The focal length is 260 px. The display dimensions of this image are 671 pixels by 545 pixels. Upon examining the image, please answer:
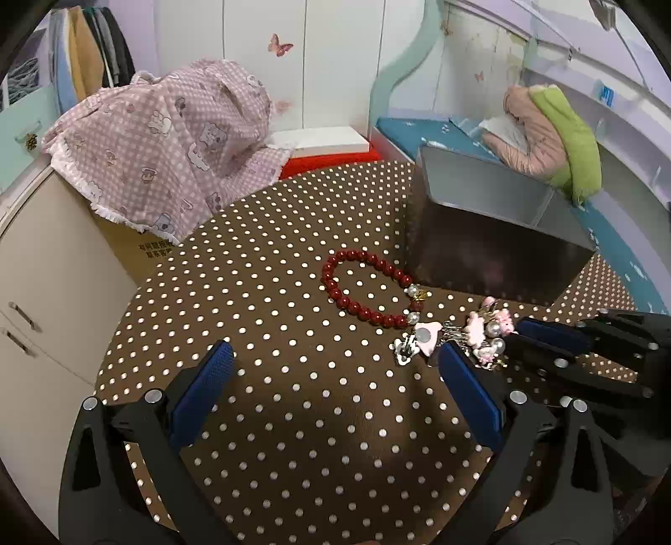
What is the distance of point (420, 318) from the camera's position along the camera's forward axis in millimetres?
158

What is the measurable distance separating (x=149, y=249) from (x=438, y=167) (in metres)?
0.91

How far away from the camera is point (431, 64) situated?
104.1 centimetres

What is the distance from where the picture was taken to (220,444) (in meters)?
0.10

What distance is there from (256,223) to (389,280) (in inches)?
4.83

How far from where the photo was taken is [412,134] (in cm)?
111.7

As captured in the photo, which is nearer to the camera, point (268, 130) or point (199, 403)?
point (199, 403)

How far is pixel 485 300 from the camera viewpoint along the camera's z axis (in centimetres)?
15.9

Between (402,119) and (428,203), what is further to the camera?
(402,119)

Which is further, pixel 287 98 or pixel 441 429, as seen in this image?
pixel 287 98

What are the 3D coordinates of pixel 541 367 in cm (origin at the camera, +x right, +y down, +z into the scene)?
(11.6, 5.5, 10.3)

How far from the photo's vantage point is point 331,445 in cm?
10.6

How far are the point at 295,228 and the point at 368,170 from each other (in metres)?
0.13

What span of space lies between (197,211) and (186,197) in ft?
0.18

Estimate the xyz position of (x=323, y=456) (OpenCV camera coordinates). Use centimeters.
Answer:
(-0.6, 9.2, 10.2)

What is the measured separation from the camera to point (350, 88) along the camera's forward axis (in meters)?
1.13

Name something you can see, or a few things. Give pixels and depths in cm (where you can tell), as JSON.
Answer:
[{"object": "cream cabinet", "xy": [42, 273]}, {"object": "red bead bracelet", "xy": [365, 289]}, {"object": "pink checked cloth", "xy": [167, 138], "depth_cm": 46.6}]

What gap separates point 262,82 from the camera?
1.00 m
